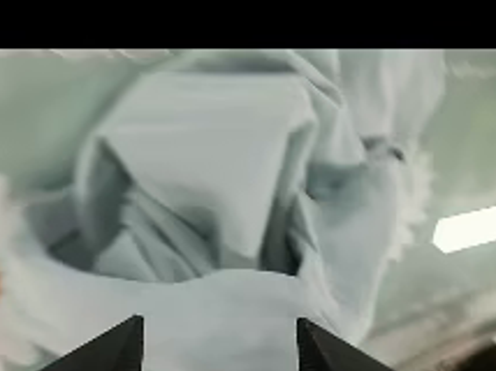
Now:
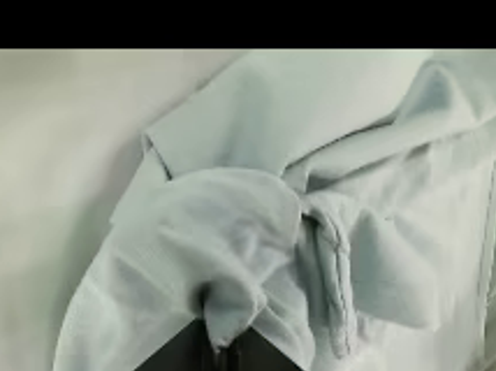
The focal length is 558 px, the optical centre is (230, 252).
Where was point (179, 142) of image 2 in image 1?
out of view
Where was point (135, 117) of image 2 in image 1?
out of view
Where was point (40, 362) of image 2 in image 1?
out of view
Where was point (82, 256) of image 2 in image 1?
out of view
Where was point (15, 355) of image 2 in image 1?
out of view
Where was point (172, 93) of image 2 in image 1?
out of view
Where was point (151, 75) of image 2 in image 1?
out of view
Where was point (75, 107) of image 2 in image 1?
out of view
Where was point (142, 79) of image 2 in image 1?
out of view
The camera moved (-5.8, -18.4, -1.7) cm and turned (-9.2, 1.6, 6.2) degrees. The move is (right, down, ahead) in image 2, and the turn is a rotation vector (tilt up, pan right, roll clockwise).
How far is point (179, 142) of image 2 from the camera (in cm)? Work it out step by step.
In image 1: out of view, so can't triangulate
Depth by eye ≈ 20.2 cm
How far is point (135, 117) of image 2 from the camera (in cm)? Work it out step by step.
In image 1: out of view, so can't triangulate
Depth by eye ≈ 18.9 cm
